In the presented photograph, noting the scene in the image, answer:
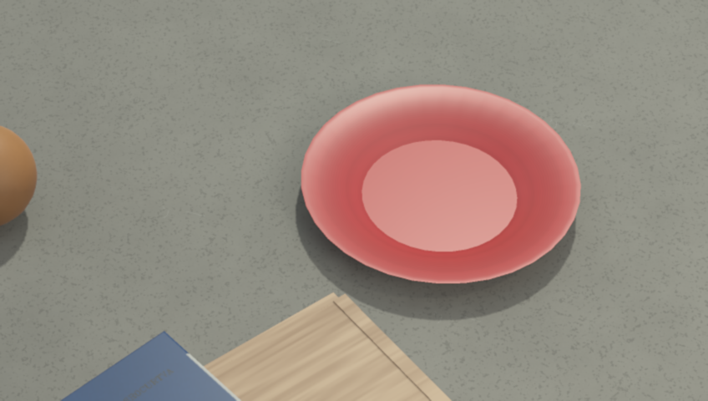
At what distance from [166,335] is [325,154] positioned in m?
0.45

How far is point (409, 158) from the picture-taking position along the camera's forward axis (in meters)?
0.91

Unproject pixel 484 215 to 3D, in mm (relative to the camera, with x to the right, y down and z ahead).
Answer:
(72, 8, 881)

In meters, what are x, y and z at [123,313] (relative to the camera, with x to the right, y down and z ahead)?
(-0.120, 0.059, 0.834)

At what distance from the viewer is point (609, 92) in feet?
3.15

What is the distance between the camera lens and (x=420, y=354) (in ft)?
2.68

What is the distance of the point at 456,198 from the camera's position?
35.04 inches

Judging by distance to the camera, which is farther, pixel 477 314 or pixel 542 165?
pixel 542 165

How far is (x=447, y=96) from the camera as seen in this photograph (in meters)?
0.93

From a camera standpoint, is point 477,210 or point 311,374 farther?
point 477,210

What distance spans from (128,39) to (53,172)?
12.0 cm

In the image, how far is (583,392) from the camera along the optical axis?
803 mm

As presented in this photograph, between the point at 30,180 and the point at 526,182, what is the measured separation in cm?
27.2

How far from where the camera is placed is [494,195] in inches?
35.13

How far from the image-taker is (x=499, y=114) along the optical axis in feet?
3.03

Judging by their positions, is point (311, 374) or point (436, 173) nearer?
point (311, 374)

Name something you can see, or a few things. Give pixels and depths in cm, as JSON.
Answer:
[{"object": "plate", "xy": [441, 184], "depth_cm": 89.7}]

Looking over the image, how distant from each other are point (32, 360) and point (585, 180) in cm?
32.2
